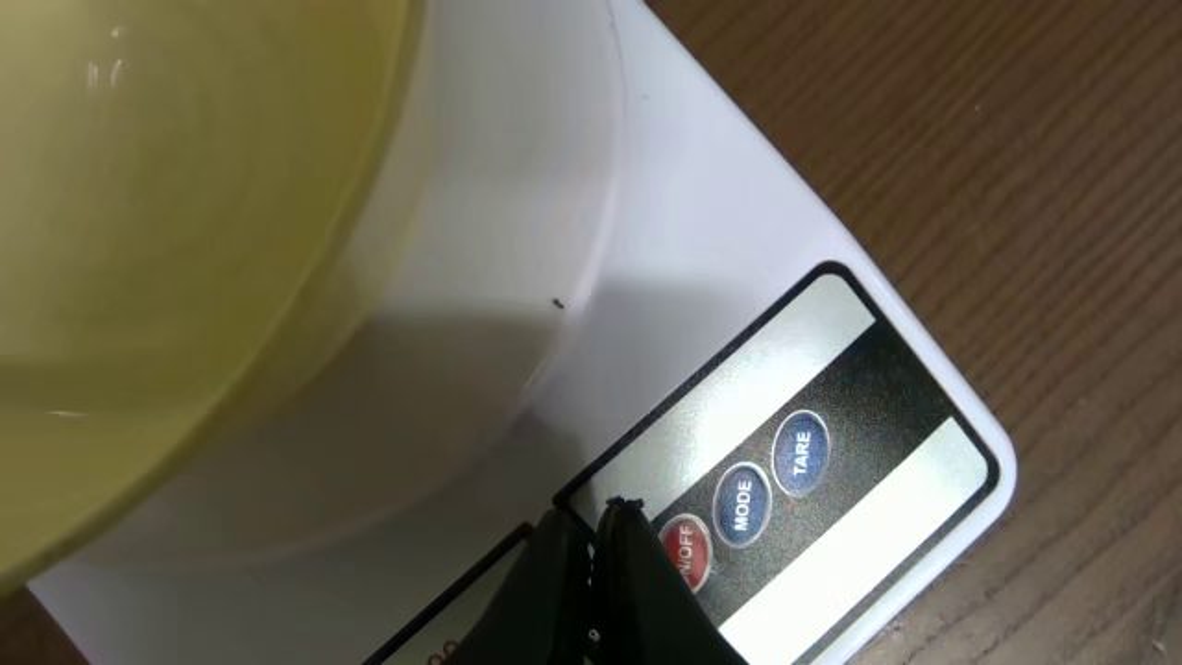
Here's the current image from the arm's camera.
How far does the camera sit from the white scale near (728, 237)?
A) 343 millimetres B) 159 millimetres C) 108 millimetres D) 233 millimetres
C
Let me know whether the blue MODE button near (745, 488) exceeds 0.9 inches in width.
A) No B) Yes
A
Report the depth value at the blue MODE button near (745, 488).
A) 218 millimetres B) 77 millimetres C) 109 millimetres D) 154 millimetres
C
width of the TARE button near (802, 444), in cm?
1.1 centimetres
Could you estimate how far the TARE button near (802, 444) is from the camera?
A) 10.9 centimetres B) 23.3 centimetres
A
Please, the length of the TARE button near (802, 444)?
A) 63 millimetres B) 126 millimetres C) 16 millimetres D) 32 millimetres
C
